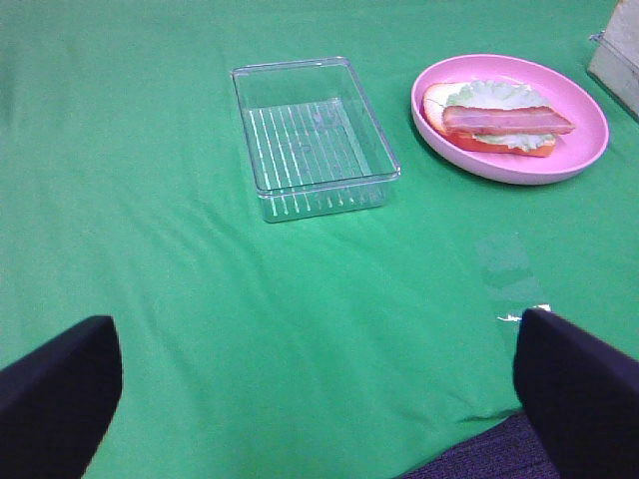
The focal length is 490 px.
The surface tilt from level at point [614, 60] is 81°.
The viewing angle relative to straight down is 37°.
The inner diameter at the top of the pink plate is 7.8 in.
